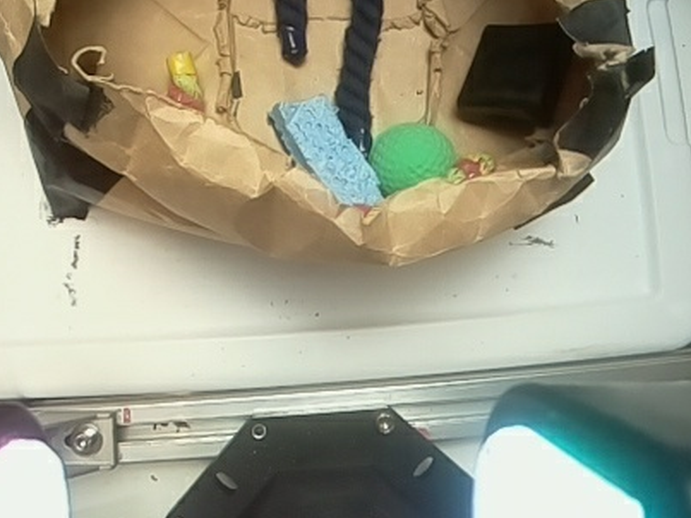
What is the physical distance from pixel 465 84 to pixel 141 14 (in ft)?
0.54

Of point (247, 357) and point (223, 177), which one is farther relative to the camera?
point (247, 357)

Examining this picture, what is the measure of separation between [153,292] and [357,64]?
0.486 feet

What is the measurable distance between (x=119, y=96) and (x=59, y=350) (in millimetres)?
148

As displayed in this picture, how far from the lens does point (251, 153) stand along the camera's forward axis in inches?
6.60

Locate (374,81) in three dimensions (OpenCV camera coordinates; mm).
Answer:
(15, -88, 282)

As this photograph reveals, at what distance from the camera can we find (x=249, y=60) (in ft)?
0.91

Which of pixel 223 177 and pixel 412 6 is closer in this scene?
pixel 223 177

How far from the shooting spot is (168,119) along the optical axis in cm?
16.2

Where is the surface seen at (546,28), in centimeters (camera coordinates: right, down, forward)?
(9.1, -10.4, 26.2)

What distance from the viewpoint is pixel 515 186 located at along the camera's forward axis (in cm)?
18.5

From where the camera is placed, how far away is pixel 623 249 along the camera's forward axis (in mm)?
293

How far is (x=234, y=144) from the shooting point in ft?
0.55

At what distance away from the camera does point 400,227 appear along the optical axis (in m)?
0.18

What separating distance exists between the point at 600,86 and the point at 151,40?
0.20 metres

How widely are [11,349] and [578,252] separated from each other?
0.911 ft

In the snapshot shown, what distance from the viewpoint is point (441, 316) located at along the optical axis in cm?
27.8

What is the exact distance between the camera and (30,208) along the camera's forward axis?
0.832 ft

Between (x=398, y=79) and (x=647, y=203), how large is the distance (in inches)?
5.40

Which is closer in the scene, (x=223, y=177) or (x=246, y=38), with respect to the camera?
(x=223, y=177)

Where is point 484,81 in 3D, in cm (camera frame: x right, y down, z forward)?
(6.4, -8.1, 26.7)
